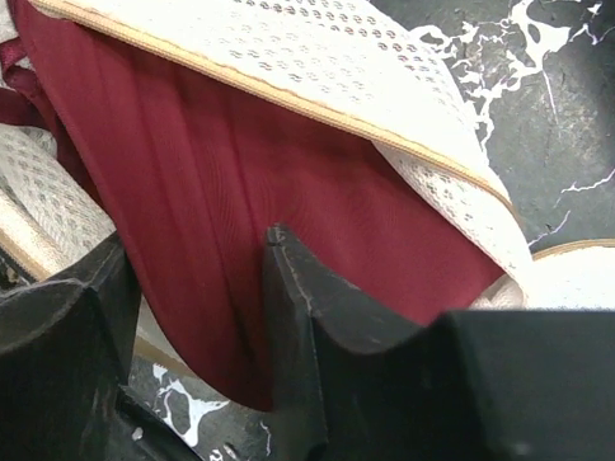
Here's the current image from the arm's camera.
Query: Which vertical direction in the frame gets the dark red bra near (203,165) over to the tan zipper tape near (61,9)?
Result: up
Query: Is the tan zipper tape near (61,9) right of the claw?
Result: no
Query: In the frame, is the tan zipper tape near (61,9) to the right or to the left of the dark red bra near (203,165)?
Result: left
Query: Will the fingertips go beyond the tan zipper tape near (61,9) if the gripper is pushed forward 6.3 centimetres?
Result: yes
